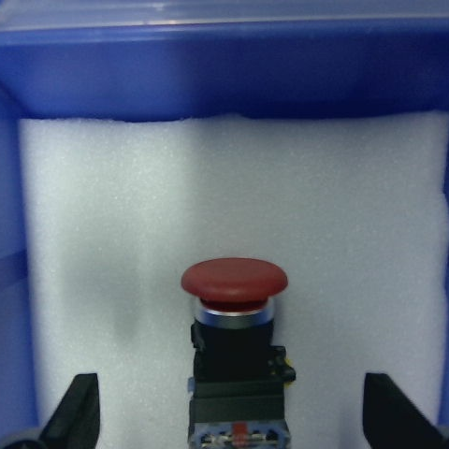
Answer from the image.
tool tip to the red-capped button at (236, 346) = 0.7 inches
